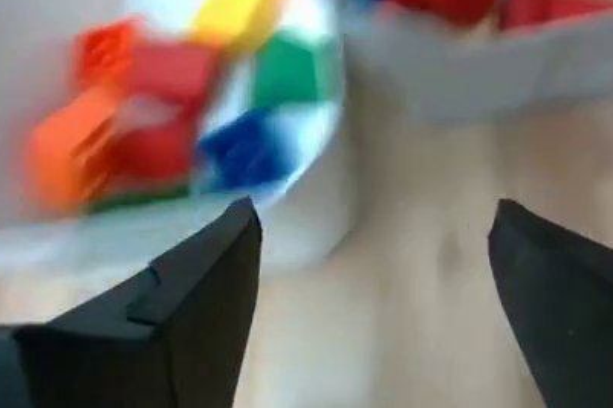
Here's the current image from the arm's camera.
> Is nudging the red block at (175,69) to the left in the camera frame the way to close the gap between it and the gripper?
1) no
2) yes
1
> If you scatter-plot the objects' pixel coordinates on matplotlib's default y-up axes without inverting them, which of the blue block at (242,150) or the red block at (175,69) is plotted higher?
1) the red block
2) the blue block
2
